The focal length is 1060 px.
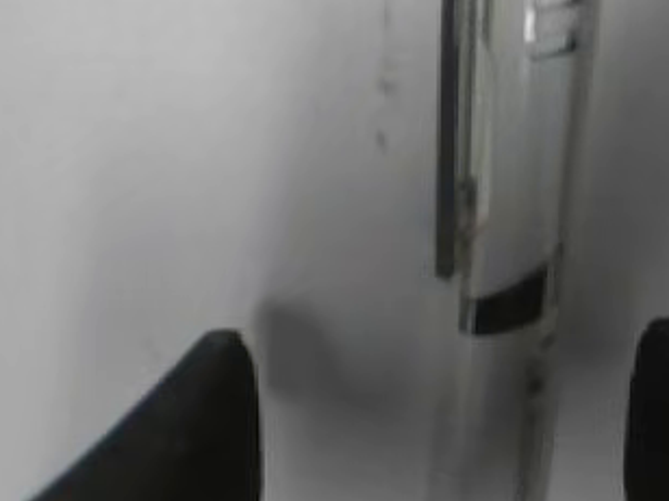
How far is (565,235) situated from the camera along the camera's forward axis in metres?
0.12

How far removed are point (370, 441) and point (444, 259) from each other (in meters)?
0.03

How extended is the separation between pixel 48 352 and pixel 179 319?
0.054ft

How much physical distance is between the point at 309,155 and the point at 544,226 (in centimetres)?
2.8

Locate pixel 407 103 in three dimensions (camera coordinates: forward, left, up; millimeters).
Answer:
(116, -8, 16)

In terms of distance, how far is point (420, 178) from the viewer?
0.394 feet

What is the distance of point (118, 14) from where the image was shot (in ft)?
0.38

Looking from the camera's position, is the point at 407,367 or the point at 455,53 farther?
the point at 407,367

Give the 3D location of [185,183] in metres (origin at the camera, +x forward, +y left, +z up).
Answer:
(0.123, 0.017, 0.008)

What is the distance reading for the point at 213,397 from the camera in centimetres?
10.3

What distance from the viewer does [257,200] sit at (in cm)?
12.3

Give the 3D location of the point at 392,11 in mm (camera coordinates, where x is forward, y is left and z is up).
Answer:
(112, -6, 25)

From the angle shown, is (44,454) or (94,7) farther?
(44,454)

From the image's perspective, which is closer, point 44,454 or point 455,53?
point 455,53

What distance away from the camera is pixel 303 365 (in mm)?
133

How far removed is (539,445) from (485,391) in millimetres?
11

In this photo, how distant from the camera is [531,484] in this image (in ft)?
0.43

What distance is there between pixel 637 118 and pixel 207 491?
5.9 cm

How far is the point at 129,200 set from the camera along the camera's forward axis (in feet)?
0.41

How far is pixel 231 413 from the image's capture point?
10.8 centimetres
